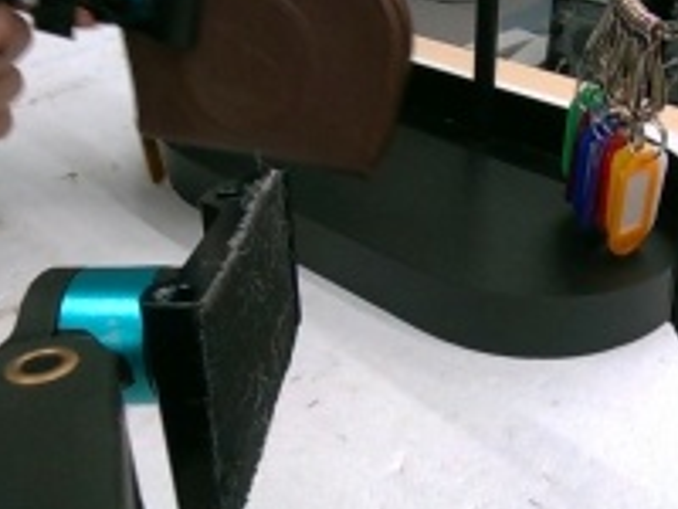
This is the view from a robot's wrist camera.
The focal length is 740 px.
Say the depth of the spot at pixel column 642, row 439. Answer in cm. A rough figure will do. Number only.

24

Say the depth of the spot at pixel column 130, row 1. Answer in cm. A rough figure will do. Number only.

28

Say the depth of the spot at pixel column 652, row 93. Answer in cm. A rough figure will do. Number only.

28

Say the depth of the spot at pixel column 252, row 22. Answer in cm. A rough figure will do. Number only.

28

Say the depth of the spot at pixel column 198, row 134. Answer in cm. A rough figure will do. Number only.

31

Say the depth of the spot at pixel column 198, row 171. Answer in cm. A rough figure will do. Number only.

36

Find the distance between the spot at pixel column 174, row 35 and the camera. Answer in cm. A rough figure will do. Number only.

29

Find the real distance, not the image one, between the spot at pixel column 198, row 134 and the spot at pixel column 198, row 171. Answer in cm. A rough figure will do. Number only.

5

